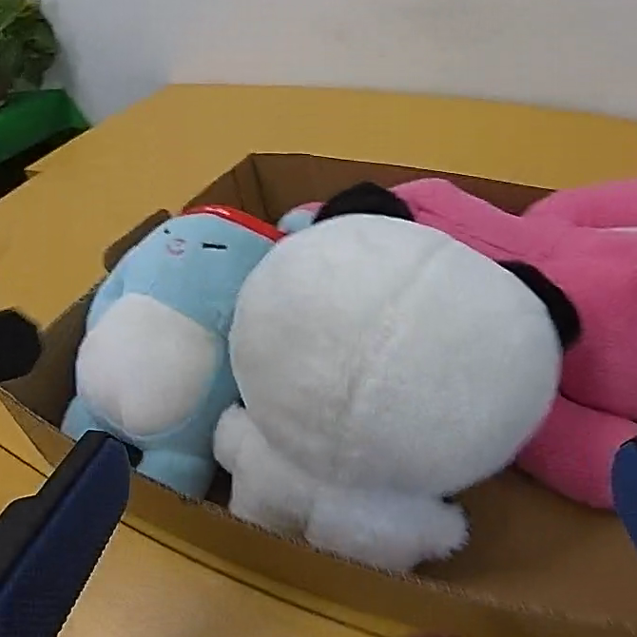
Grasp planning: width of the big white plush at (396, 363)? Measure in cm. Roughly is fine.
14 cm.

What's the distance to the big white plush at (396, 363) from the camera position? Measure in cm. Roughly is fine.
23 cm.

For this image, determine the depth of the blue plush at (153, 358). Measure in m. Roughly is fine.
0.31 m.

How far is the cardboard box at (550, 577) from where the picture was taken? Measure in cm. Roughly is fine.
28 cm.

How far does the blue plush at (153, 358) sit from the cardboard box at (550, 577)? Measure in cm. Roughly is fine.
25 cm.

